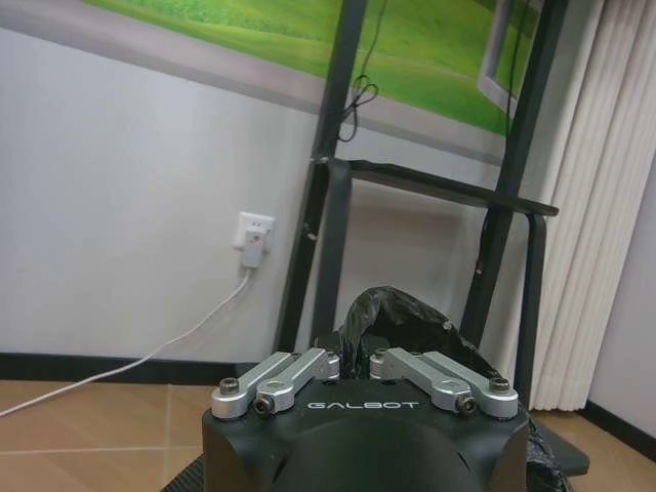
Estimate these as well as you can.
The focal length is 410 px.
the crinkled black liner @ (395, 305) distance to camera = 28.1 cm
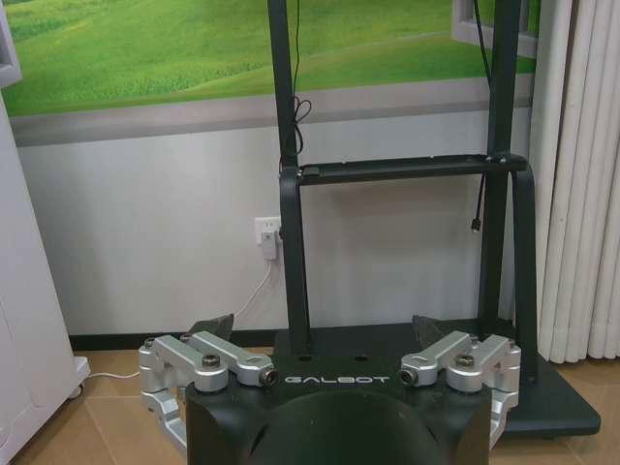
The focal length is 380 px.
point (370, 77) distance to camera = 99.9 cm
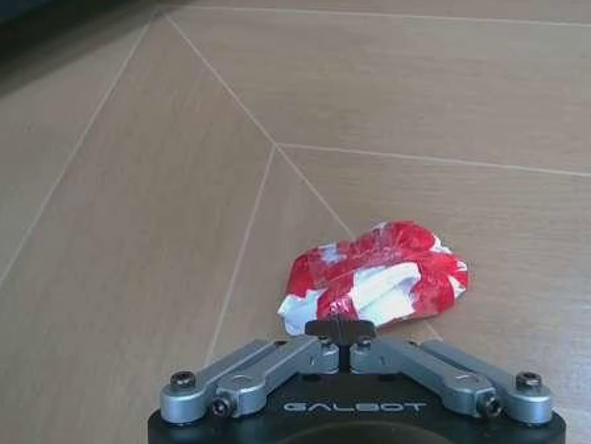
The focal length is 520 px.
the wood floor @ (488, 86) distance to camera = 34.7 cm
